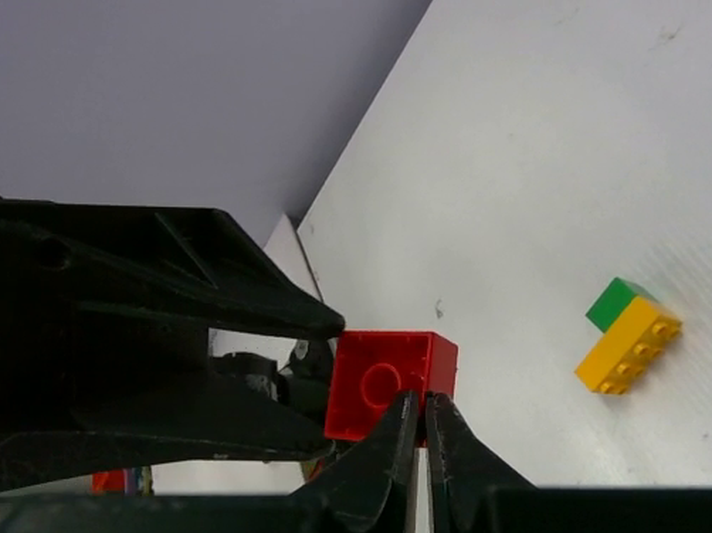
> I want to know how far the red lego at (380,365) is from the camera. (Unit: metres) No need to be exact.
0.15m
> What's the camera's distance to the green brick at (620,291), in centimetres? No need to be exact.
34cm
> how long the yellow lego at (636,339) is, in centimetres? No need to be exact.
7cm
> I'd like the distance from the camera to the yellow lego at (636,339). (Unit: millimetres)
328mm
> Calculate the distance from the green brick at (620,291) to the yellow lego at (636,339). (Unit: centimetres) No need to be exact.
3cm
